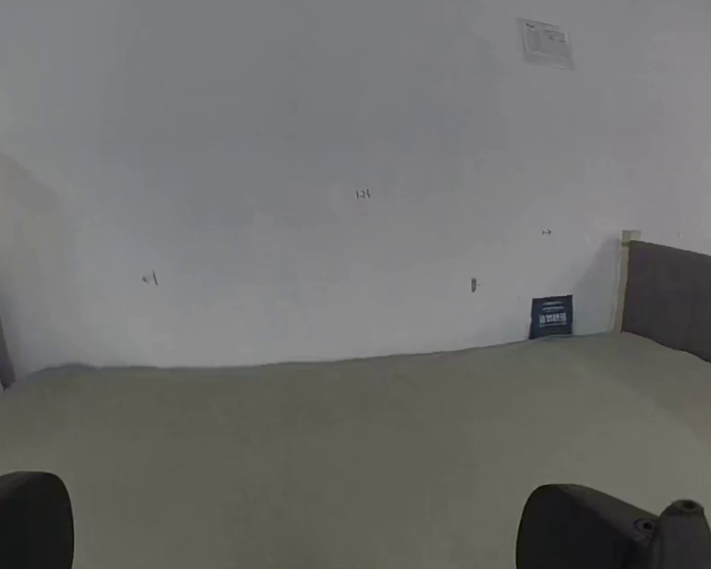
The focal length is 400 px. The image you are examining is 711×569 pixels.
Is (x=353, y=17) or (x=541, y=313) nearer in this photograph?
(x=353, y=17)

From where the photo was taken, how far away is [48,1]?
81.4 centimetres

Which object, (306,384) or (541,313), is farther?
(541,313)

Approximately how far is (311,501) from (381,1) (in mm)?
1279

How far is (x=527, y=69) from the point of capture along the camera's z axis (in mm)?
1113

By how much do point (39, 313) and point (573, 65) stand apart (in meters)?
2.005

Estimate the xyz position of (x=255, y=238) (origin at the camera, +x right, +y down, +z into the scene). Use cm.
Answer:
(-28.2, -13.2, 109.5)

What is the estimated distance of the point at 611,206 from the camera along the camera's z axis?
124.6 centimetres

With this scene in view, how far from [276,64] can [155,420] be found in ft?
3.245

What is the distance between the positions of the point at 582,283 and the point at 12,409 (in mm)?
1810

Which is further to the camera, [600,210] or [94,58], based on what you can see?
[600,210]

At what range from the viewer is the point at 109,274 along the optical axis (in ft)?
3.440

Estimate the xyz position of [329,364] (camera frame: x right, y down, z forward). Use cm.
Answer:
(-7.0, 22.5, 110.2)

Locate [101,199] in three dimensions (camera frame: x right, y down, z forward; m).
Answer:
(-0.749, -0.264, 1.002)

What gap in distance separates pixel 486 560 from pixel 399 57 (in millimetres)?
1197

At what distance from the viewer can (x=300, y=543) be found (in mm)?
463

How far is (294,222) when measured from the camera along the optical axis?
3.616ft

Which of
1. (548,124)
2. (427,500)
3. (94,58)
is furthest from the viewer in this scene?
(548,124)

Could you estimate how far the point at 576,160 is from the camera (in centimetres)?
119.6

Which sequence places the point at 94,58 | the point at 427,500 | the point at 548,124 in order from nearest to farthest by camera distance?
the point at 427,500 → the point at 94,58 → the point at 548,124

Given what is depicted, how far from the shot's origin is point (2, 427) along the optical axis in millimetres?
648

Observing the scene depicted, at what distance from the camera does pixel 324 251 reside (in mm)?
1130

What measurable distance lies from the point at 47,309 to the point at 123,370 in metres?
0.354
